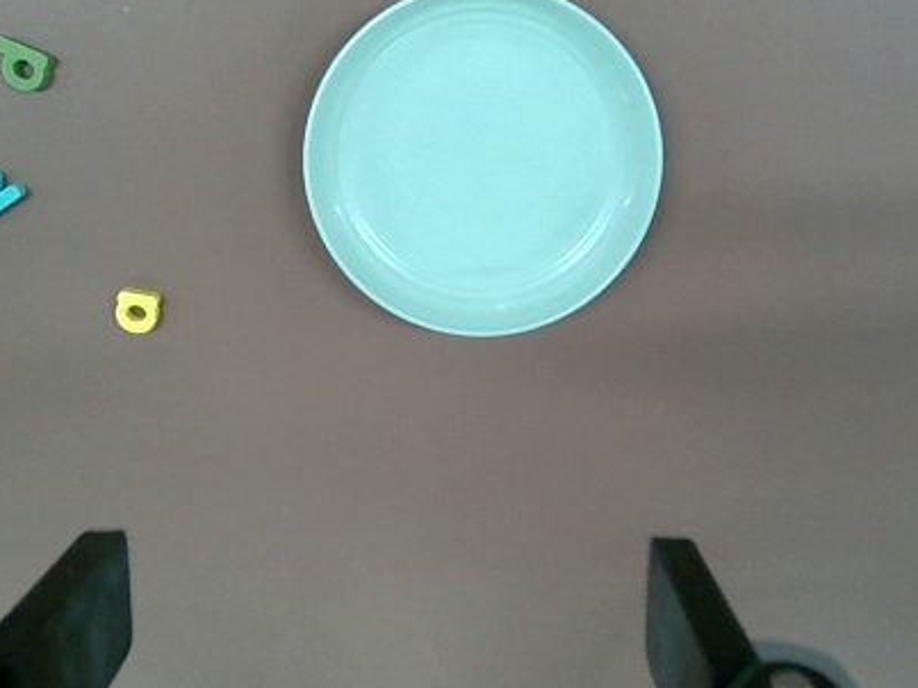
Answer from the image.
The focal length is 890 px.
Is the fingertip distance to the plate at column 481, row 153 shorter than 600mm?
Answer:
yes
